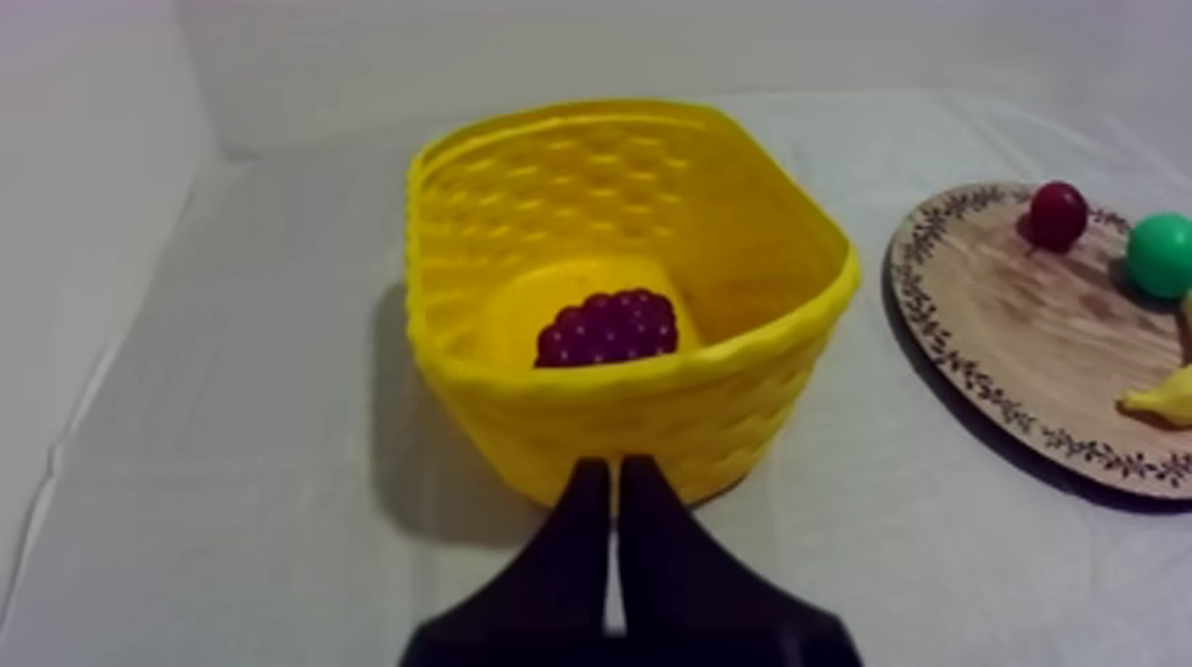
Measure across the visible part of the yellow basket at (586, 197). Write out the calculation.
Real size ≈ 17.7 cm
Opposite edges: (408, 307), (849, 296)
Size in the image = sqrt((849 - 408)^2 + (307 - 296)^2) = 441 px
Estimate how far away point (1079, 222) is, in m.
0.430
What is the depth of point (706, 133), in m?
0.401
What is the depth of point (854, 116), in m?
0.631
